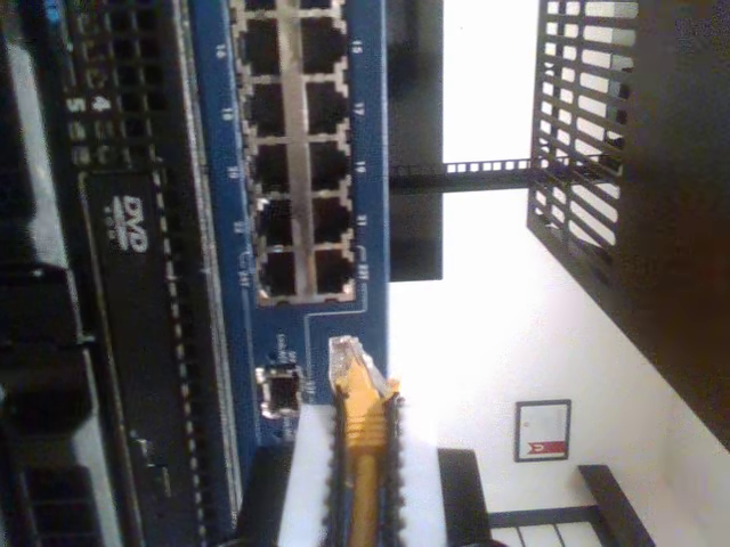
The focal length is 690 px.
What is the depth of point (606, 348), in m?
3.088
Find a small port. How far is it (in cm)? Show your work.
Pixel: (280, 384)
Endpoints: (260, 394), (300, 391)
Span in pixels = sqrt((300 - 260)^2 + (394 - 391)^2) = 40 px
Physical span: about 1.1 cm
Distance from the camera = focal length * physical span / span in pixels = 690 * 1.1 / 40 = 19.0 cm
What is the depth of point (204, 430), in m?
0.184
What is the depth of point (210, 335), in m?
0.173
